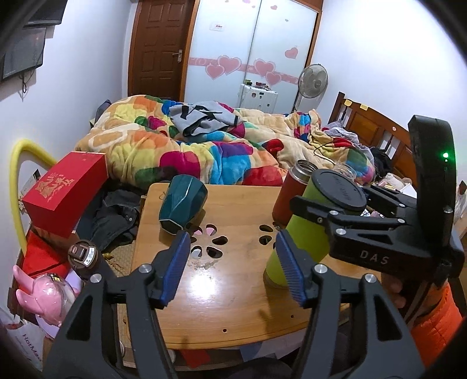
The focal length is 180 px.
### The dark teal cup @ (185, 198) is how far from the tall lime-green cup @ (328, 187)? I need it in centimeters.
About 20.6 cm.

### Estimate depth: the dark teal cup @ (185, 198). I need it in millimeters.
274 mm.

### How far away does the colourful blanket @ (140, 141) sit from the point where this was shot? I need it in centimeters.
50.6 cm or so.

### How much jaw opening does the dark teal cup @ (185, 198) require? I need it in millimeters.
It measures about 62 mm.

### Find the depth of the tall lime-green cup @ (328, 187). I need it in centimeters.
14.5 cm from the camera.

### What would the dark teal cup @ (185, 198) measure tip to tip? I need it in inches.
close to 4.1 in

